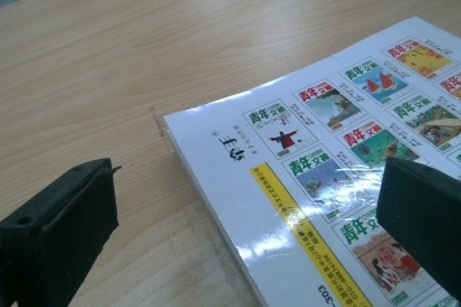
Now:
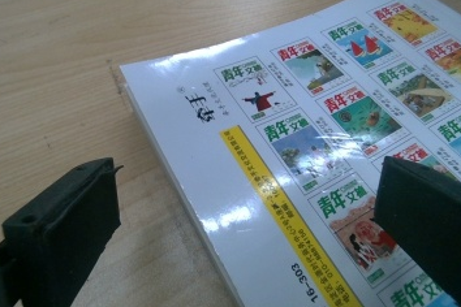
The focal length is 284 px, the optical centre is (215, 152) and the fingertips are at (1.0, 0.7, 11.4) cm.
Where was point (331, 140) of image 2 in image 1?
[351, 172]
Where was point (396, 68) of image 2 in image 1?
[412, 101]
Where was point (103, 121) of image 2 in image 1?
[149, 161]
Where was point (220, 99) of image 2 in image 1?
[249, 140]
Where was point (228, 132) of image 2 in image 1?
[257, 168]
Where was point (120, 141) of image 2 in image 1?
[164, 178]
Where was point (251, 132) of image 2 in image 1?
[278, 167]
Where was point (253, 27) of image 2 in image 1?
[276, 71]
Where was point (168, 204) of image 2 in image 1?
[207, 233]
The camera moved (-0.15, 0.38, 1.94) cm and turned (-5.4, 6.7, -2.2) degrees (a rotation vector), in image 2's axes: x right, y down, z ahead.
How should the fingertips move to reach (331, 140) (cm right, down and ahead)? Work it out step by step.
Same point in image 1: (351, 172)
Lens distortion: small
Corrected for the turn = (351, 172) rotated by (5.4, -6.7, 2.2) degrees = (312, 149)
Disparity in x = 312 - 331 = -19 px
Pixels from centre = 312 - 215 = 97 px
Depth = (focal length × move right - pixels from centre × move ahead) / disparity = (284 × (-0.15) - 97 × 1.94) / (-19) = (-42.6 - 188.18) / (-19) = -230.78 / (-19) = 12.1 cm
Right of the camera = (x - centre x) × depth / focal length = (331 - 215) × 12.1 / 284 = 4.9 cm
Down from the camera = (y - centre y) × depth / focal length = (140 - 152) × 12.1 / 284 = -0.5 cm
Offset = (right, down, depth) - fingertips = (4.9, -0.5, 12.1) - (1.0, 0.7, 11.4) = (3.9, -1.2, 0.7) cm
Between the fingers? maybe
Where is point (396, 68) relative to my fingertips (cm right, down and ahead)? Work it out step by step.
Same point in image 1: (412, 101)
Lens distortion: small
Corrected for the turn = (412, 101) rotated by (5.4, -6.7, 2.2) degrees = (372, 84)
Disparity in x = 372 - 396 = -24 px
Pixels from centre = 372 - 215 = 157 px
Depth = (focal length × move right - pixels from centre × move ahead) / disparity = (284 × (-0.15) - 157 × 1.94) / (-24) = (-42.6 - 304.58) / (-24) = -347.18 / (-24) = 14.5 cm
Right of the camera ≈ 9.4 cm
Down from the camera ≈ -4.3 cm
Offset = (right, down, depth) - fingertips = (9.4, -4.3, 14.5) - (1.0, 0.7, 11.4) = (8.4, -5.0, 3.1) cm
Between the fingers? no
